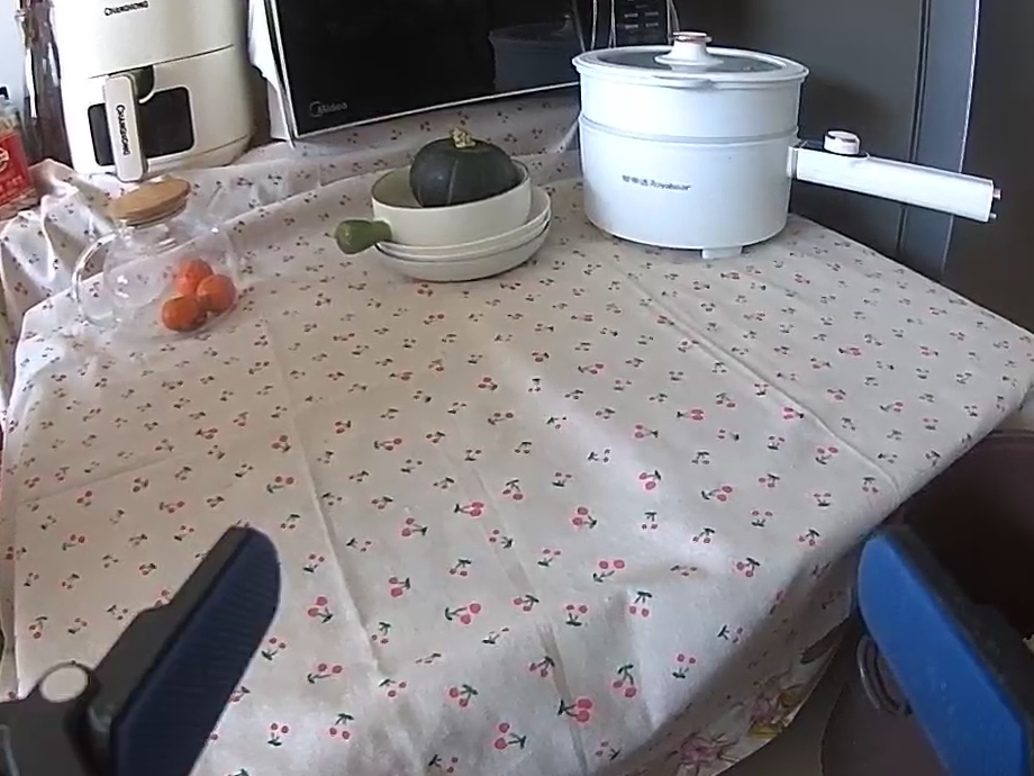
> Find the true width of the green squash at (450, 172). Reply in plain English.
About 9.3 cm across.
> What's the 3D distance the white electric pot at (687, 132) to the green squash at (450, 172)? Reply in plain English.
They're about 21.4 cm apart.
